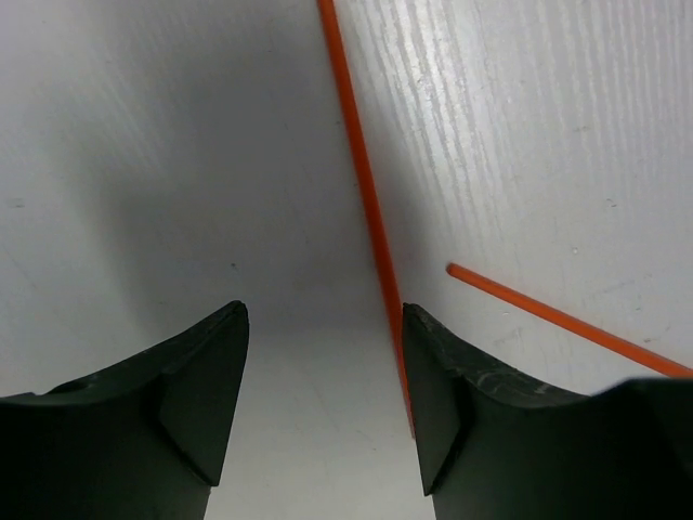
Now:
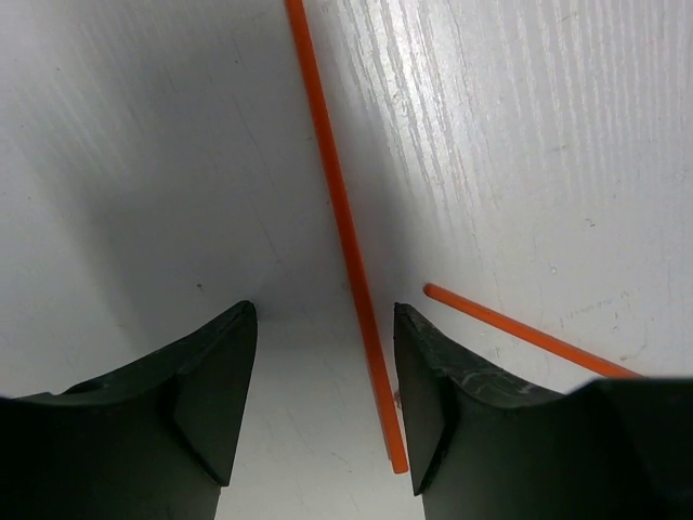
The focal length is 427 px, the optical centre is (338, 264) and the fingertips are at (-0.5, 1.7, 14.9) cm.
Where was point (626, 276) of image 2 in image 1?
[648, 257]
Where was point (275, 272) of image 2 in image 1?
[304, 252]
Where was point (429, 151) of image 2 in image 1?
[451, 133]
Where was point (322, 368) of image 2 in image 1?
[347, 346]
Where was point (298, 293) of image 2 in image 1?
[325, 273]
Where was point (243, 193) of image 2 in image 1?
[273, 177]
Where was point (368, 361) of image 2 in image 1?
[393, 338]
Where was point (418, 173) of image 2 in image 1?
[441, 155]
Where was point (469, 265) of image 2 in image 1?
[491, 245]
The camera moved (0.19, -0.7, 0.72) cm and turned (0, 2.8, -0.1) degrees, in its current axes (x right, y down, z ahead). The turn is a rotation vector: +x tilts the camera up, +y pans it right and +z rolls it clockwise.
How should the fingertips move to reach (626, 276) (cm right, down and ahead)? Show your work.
Same point in image 1: (648, 257)
Lens distortion: small
With the camera's turn undone = (648, 257) rotated by (0, -2.8, 0.1) degrees = (617, 258)
Parallax in y = 258 - 276 = -18 px
Pixels from centre = 258 - 264 = -6 px
Depth = (focal length × move down - pixels from centre × move ahead) / parallax = (427 × (-0.7) - (-6) × 0.72) / (-18) = (-298.9 - (-4.32)) / (-18) = -294.58 / (-18) = 16.4 cm
Right of the camera = (x - centre x) × depth / focal length = (626 - 338) × 16.4 / 427 = 11.1 cm
Down from the camera = (y - centre y) × depth / focal length = (276 - 264) × 16.4 / 427 = 0.5 cm
Offset = (right, down, depth) - fingertips = (11.1, 0.5, 16.4) - (-0.5, 1.7, 14.9) = (11.6, -1.2, 1.5) cm
Would closing now pinch that exact spot? no
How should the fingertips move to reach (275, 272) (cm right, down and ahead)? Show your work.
Same point in image 1: (304, 252)
Lens distortion: small
With the camera's turn undone = (304, 252) rotated by (0, -2.8, 0.1) degrees = (283, 252)
Parallax in y = 252 - 272 = -20 px
Pixels from centre = 252 - 264 = -12 px
Depth = (focal length × move down - pixels from centre × move ahead) / parallax = (427 × (-0.7) - (-12) × 0.72) / (-20) = (-298.9 - (-8.64)) / (-20) = -290.26 / (-20) = 14.5 cm
Right of the camera = (x - centre x) × depth / focal length = (275 - 338) × 14.5 / 427 = -2.1 cm
Down from the camera = (y - centre y) × depth / focal length = (272 - 264) × 14.5 / 427 = 0.3 cm
Offset = (right, down, depth) - fingertips = (-2.1, 0.3, 14.5) - (-0.5, 1.7, 14.9) = (-1.6, -1.4, -0.4) cm
Would closing now pinch that exact spot? maybe
